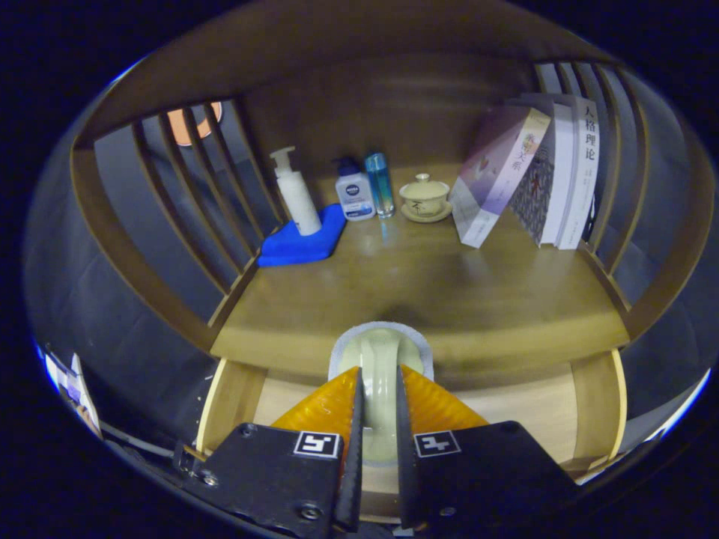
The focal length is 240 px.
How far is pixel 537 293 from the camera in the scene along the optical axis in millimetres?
221

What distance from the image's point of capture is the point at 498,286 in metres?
0.25

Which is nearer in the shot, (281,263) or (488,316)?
(488,316)

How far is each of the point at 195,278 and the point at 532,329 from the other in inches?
16.36

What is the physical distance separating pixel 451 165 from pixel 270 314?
15.38 inches

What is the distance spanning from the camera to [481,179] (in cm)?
27.3

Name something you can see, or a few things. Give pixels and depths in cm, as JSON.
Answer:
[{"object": "saucer", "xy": [431, 219], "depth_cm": 36.5}, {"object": "wooden countertop", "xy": [418, 284], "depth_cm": 28.2}, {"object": "pulled-out drawer", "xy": [553, 411], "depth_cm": 17.7}, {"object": "white pump bottle", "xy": [295, 194], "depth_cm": 36.7}, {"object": "blue cloth", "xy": [301, 242], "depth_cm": 37.7}, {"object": "small white-and-blue bottle", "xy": [353, 192], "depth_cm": 39.1}]

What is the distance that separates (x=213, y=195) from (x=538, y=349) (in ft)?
1.54

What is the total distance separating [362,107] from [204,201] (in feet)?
0.96

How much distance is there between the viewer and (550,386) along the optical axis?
21.0cm

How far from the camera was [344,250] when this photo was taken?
1.230 feet

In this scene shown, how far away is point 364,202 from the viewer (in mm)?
407

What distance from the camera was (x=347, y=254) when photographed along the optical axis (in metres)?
0.36

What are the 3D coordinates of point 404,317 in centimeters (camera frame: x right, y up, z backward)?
(4.8, -5.8, -25.1)

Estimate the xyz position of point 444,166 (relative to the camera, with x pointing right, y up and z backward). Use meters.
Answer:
(0.142, 0.204, -0.360)

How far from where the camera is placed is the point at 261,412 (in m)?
0.28

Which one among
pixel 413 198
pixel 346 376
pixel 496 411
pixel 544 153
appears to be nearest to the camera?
pixel 346 376

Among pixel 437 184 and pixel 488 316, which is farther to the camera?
pixel 437 184
